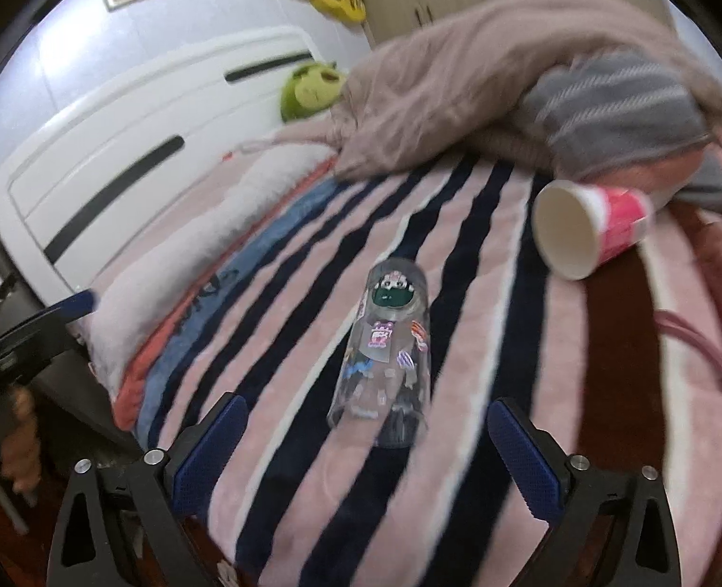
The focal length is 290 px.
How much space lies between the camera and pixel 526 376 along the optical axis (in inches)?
6.63

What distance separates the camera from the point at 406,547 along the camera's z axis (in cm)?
12.2

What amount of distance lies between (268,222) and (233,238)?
0.271 feet

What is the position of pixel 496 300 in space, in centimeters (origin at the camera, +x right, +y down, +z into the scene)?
(11.3, 0.4, 22.6)

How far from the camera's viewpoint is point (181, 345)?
0.334 meters

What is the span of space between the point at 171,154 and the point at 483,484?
3.264 ft

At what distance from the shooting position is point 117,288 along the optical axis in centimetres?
32.5

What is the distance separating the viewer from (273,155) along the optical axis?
58.8cm

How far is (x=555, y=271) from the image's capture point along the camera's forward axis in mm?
220

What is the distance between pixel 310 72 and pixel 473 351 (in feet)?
4.010

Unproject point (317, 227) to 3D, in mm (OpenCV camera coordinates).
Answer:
(-65, -98, 427)

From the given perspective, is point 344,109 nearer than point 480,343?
No

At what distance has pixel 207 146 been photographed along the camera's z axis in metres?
0.766

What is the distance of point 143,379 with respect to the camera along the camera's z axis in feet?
1.016

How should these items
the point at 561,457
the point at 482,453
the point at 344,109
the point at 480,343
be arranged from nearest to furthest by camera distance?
1. the point at 561,457
2. the point at 482,453
3. the point at 480,343
4. the point at 344,109

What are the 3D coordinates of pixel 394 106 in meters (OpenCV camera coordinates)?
(0.064, -0.365, 0.484)

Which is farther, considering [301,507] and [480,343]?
[480,343]

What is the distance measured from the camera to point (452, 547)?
0.113 meters

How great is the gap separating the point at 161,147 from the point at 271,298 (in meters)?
0.729

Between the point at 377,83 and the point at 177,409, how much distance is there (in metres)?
0.736

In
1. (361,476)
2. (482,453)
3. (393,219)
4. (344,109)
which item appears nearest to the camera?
(482,453)

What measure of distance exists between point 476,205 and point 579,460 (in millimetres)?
334
